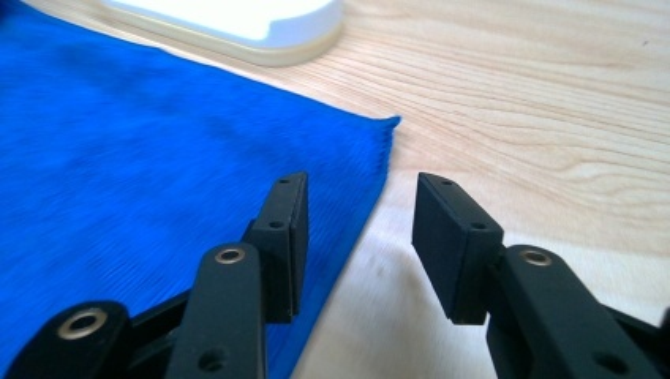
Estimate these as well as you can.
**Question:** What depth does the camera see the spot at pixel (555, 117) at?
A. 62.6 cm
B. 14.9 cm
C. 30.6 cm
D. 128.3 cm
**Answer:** B

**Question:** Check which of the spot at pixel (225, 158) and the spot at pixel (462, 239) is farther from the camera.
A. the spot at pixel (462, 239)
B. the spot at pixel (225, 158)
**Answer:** B

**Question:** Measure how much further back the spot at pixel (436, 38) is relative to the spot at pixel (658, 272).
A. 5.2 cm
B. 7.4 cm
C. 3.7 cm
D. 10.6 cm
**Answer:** B

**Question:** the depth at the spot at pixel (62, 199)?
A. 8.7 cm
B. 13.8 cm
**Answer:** B

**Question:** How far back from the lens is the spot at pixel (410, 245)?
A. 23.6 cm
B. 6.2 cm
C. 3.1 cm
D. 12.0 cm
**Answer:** D

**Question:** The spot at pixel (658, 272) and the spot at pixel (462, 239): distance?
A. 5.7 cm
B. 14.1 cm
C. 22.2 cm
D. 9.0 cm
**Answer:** D

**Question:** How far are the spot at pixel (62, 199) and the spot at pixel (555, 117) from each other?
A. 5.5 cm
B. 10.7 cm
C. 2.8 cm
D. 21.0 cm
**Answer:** D

